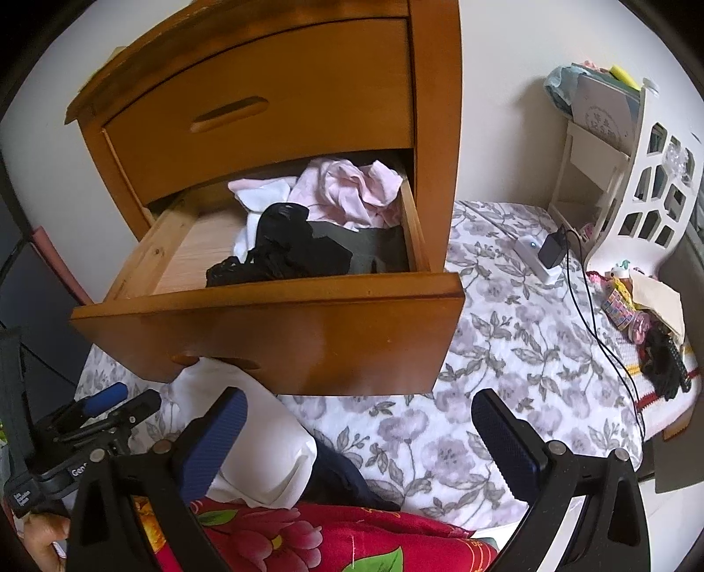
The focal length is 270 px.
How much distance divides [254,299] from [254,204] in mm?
205

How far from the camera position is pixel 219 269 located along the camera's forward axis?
0.853 feet

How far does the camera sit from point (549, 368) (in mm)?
355

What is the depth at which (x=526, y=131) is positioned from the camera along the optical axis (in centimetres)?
47.3

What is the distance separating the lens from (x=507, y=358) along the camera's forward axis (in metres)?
0.380

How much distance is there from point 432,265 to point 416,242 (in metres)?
0.173

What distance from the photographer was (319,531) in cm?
13.9

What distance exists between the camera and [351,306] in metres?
0.140

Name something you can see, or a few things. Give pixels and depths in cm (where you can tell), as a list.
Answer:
- floral bedsheet (506,352): 38.6 cm
- pink garment (346,194): 26.8 cm
- white shelf rack (638,176)
- red floral blanket (308,540): 12.9 cm
- white cloth (259,439): 20.6 cm

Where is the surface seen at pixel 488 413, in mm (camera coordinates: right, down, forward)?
(53, 42, 94)

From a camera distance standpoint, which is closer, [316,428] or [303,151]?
[303,151]

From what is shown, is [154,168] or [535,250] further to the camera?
[535,250]

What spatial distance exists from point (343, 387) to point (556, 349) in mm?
383

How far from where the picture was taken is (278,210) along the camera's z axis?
0.878 feet

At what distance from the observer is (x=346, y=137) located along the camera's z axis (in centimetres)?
24.1

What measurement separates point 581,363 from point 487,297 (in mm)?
223

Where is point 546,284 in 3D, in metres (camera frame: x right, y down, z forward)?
(0.387, -0.053, 0.453)

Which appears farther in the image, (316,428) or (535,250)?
(535,250)
